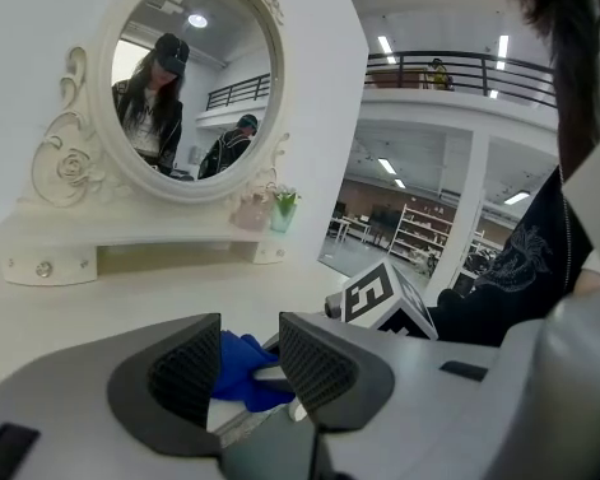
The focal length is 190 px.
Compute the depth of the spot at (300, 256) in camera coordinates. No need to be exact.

0.76m

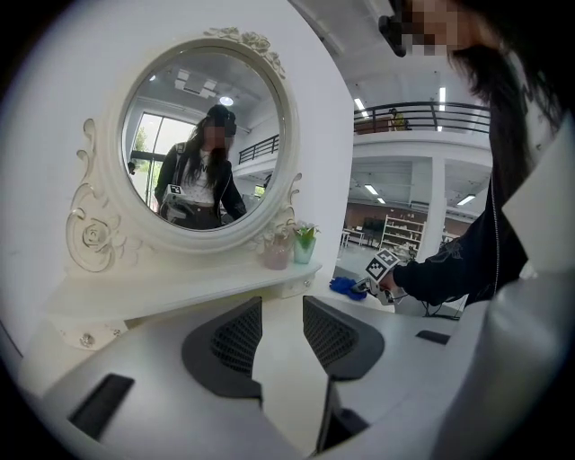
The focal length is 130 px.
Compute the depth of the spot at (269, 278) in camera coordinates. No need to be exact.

0.35m

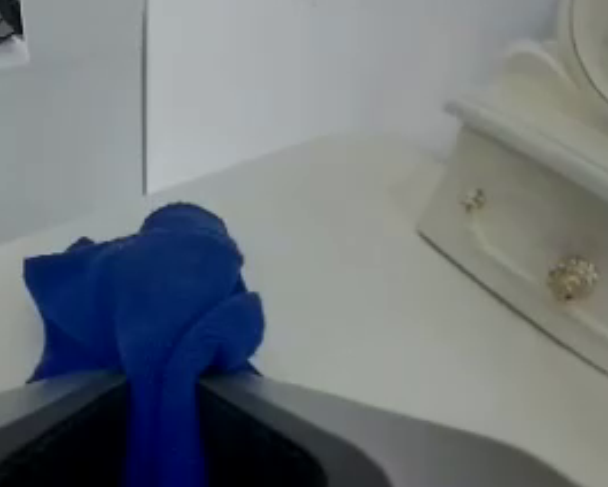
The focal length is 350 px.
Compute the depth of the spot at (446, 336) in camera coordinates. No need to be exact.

0.18m

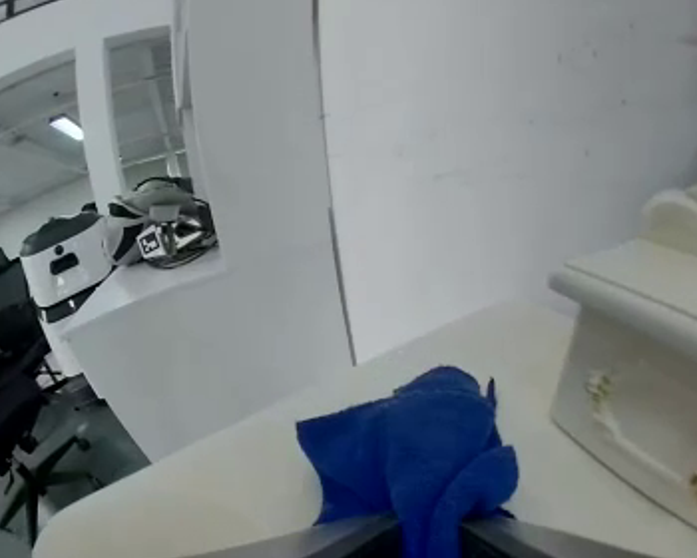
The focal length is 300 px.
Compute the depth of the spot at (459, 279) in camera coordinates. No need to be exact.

0.40m

